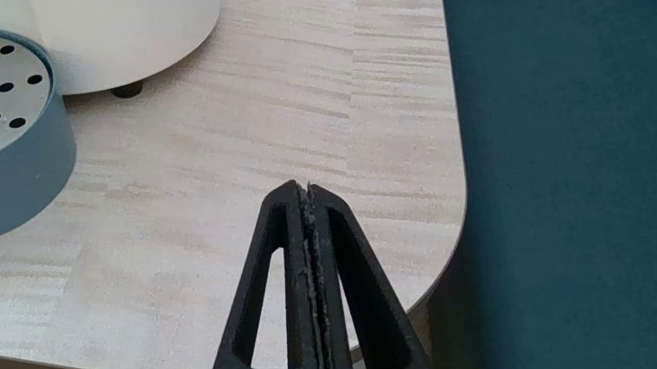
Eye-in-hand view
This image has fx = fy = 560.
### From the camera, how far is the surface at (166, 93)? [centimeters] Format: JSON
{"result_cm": 35.4}

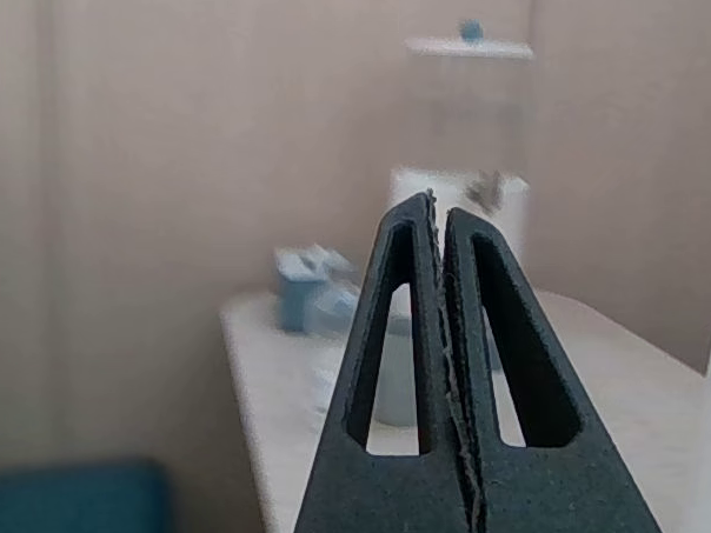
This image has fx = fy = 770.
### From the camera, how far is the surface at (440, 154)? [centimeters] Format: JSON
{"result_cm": 136.6}

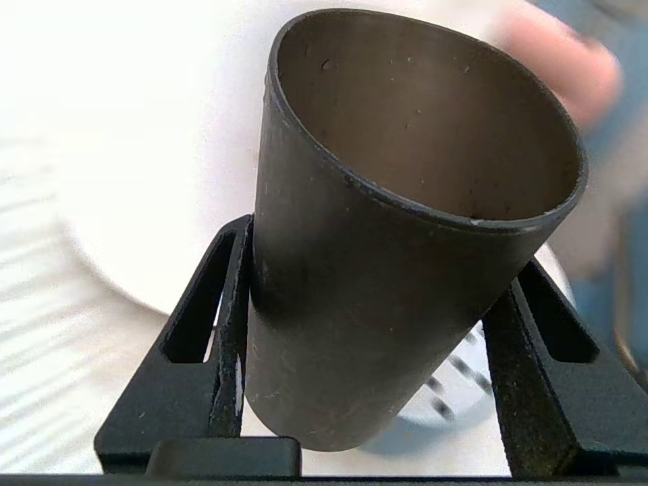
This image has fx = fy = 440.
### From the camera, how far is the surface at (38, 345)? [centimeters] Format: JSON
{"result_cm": 23.4}

